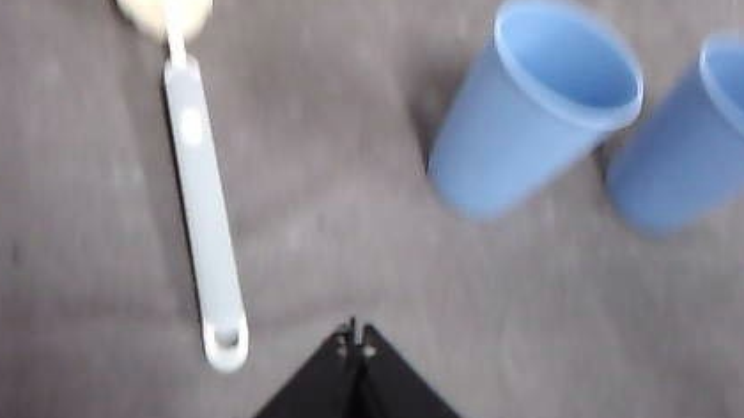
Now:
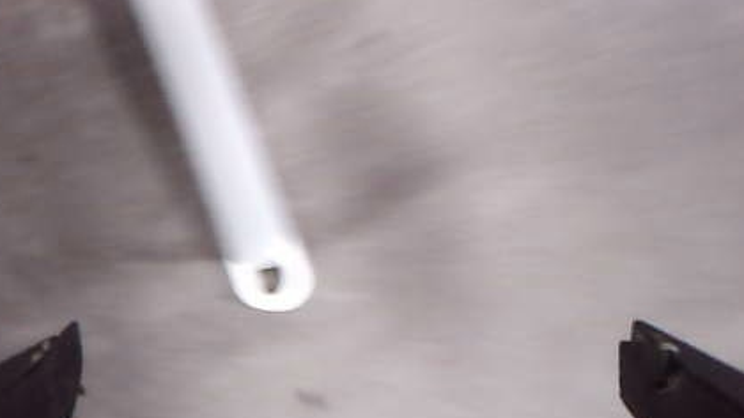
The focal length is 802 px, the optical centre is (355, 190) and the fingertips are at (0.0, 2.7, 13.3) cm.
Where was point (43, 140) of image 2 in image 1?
[98, 233]
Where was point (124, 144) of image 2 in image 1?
[150, 245]
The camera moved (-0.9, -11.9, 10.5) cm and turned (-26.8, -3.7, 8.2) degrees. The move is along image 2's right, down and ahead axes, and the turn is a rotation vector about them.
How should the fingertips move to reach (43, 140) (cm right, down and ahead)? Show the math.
Same point in image 1: (98, 233)
Lens distortion: small
Without the rotation = (98, 233) rotated by (26.8, 3.7, -8.2) degrees = (118, -121)
Disparity in y = -121 - 140 = -261 px
Pixels from centre = -121 - 190 = -311 px
Depth = (focal length · move down - pixels from centre · move ahead) / disparity = (802 · (-11.9) - (-311) · 10.5) / (-261) = (-9543.8 - (-3265.5)) / (-261) = -6278.3 / (-261) = 24.1 cm
Right of the camera = (x - centre x) · depth / focal length = (43 - 355) · 24.1 / 802 = -9.4 cm
Down from the camera = (y - centre y) · depth / focal length = (140 - 190) · 24.1 / 802 = -1.5 cm
Offset = (right, down, depth) - fingertips = (-9.4, -1.5, 24.1) - (0.0, 2.7, 13.3) = (-9.4, -4.2, 10.8) cm
Between the fingers? no
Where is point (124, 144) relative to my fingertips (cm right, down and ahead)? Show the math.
Same point in image 1: (150, 245)
Lens distortion: small
Without the rotation = (150, 245) rotated by (26.8, 3.7, -8.2) degrees = (174, -117)
Disparity in y = -117 - 144 = -261 px
Pixels from centre = -117 - 190 = -307 px
Depth = (focal length · move down - pixels from centre · move ahead) / disparity = (802 · (-11.9) - (-307) · 10.5) / (-261) = (-9543.8 - (-3223.5)) / (-261) = -6320.3 / (-261) = 24.2 cm
Right of the camera = (x - centre x) · depth / focal length = (124 - 355) · 24.2 / 802 = -7.0 cm
Down from the camera = (y - centre y) · depth / focal length = (144 - 190) · 24.2 / 802 = -1.4 cm
Offset = (right, down, depth) - fingertips = (-7.0, -1.4, 24.2) - (0.0, 2.7, 13.3) = (-7.0, -4.1, 10.9) cm
Between the fingers? no
